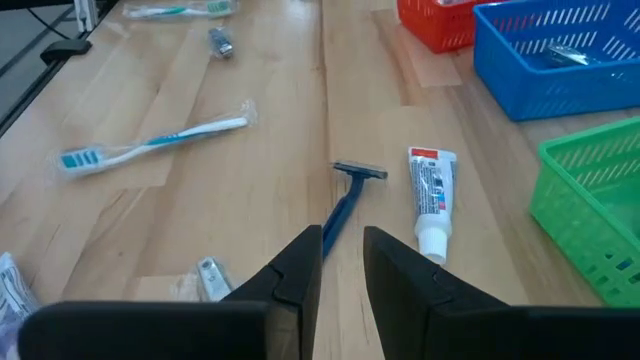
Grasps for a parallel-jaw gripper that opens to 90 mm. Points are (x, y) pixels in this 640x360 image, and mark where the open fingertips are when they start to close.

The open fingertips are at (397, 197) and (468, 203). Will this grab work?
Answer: Yes

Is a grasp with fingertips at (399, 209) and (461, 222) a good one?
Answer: Yes

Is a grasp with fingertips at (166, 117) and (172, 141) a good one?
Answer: No

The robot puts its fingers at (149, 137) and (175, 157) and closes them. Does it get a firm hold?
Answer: Yes

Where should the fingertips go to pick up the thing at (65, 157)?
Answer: [[149, 131], [160, 167]]

